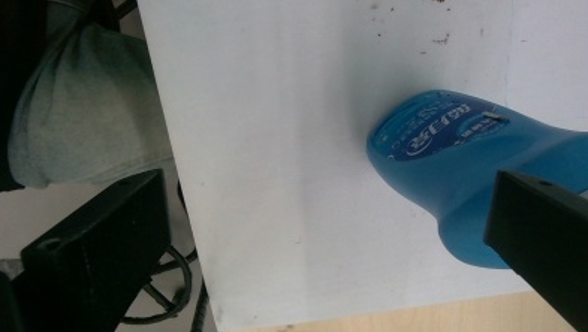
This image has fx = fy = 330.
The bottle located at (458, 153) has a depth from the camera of 7.4 in.
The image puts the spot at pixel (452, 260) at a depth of 13.5 in.
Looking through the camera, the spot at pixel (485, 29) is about 10.5 in away.
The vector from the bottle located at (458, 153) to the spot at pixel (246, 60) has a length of 6.9 in.
